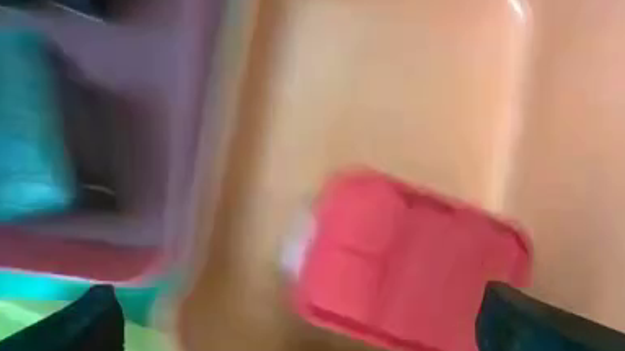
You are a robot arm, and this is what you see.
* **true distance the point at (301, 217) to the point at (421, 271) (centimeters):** 8.7
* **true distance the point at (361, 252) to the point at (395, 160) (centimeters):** 9.5
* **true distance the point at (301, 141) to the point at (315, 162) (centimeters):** 1.1
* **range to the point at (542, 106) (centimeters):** 23.2
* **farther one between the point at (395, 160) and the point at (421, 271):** point at (395, 160)
